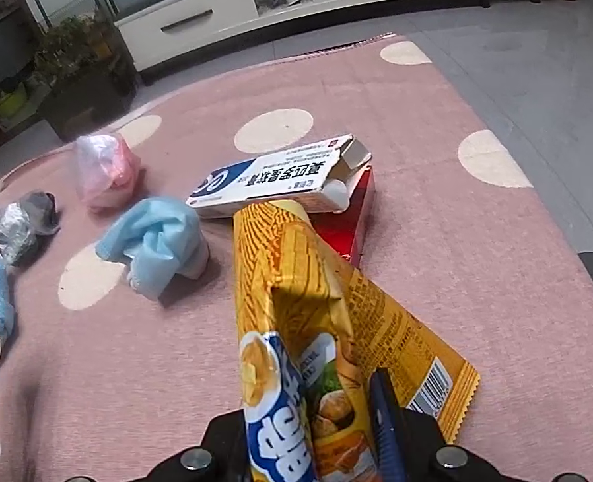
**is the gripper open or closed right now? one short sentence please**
it's closed around something it's holding.

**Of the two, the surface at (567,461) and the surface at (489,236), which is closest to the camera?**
The surface at (567,461)

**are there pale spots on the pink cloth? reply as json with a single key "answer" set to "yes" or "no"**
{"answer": "yes"}

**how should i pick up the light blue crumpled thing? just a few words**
pinch it gently from above

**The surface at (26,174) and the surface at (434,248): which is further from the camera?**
The surface at (26,174)

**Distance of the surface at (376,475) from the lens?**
9.6 centimeters

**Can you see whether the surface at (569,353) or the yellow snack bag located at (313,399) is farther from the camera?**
The surface at (569,353)

